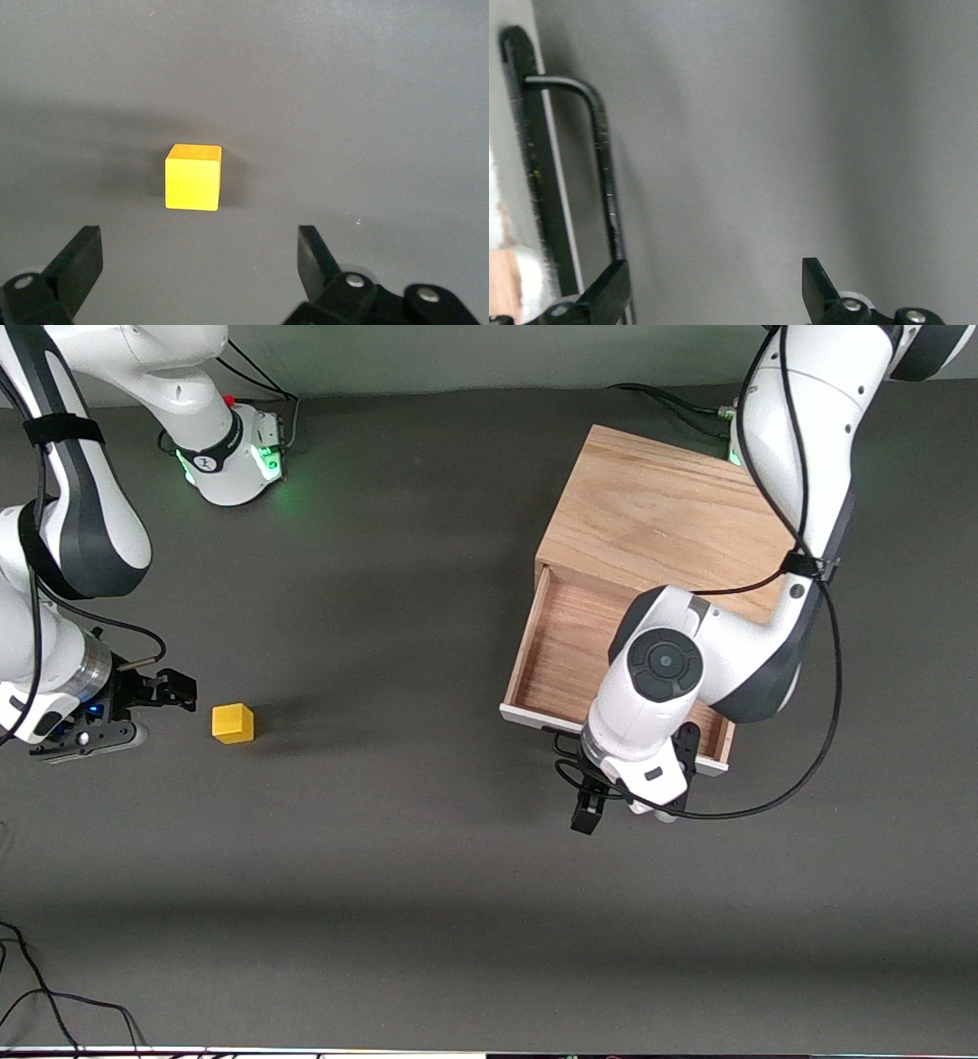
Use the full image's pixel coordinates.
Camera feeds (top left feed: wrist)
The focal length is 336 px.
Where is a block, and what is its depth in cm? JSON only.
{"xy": [192, 178], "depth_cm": 31.0}
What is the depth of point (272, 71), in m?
0.34
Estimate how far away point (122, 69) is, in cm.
34.1
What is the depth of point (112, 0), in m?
0.33
